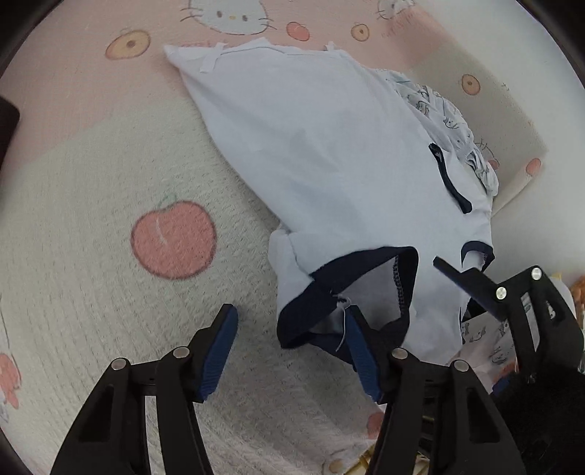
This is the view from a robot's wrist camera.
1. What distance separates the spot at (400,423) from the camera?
Roughly 4.3 centimeters.
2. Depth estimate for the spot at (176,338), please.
Roughly 11.9 centimeters.
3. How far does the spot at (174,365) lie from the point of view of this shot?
Roughly 6.7 centimeters.
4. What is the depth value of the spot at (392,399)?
Roughly 5.6 centimeters.
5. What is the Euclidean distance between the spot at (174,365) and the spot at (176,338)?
Roughly 6.1 centimeters.
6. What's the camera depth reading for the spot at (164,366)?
Roughly 6.5 centimeters.
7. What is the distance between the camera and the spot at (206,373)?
Roughly 7.0 centimeters.
